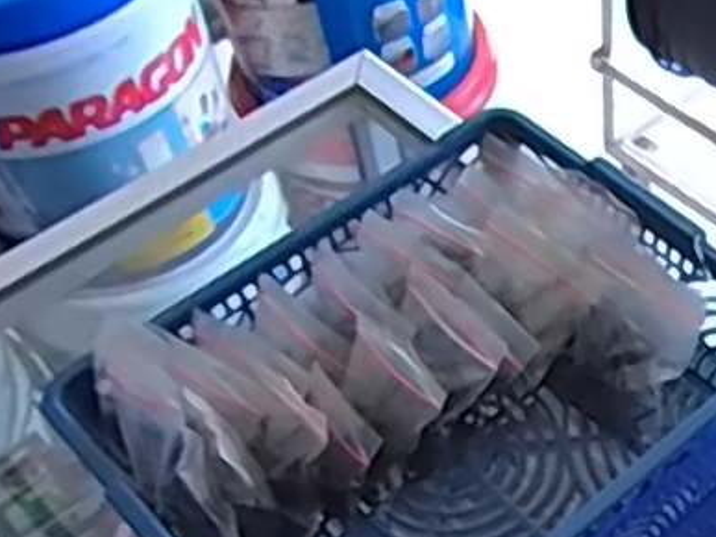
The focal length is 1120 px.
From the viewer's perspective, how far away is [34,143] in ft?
3.484

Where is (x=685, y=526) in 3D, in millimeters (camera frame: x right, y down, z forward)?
(158, 124, 515)

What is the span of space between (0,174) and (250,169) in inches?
15.57

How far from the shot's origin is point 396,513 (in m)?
0.563

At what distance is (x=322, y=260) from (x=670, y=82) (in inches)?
66.43

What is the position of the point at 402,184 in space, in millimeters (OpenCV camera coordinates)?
(27, -44, 615)

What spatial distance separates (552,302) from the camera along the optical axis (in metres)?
0.573

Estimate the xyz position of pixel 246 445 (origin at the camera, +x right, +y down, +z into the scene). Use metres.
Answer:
(-0.049, 0.084, 0.539)

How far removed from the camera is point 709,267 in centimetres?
53.1

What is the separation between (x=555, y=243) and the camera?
0.583 meters

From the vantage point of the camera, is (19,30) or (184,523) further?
(19,30)

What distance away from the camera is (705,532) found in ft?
1.687

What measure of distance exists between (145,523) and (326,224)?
18.8cm

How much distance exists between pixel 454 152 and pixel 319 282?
104mm

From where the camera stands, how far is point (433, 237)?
1.926ft

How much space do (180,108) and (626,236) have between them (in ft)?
2.056

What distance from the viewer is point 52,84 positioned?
3.414 feet

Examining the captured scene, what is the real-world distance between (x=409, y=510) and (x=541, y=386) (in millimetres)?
95

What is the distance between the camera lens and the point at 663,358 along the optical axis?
1.783ft
